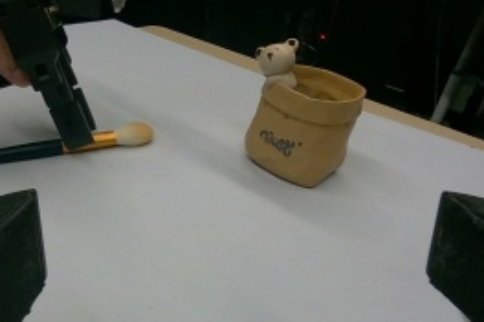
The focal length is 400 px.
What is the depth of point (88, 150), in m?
0.35
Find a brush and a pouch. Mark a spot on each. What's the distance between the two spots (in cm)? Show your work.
Brush: pixel (33, 149), depth ≈ 32.4 cm
Pouch: pixel (305, 128), depth ≈ 29.7 cm
Difference in the image plane ≈ 21.4 cm
Depth difference = 32.4 − 29.7 = 2.7 cm
Total distance = √(difference in the image plane² + depth difference²) = √(21.4² + 2.7²) = 21.6 cm
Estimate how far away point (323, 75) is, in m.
0.34
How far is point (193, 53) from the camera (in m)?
0.59
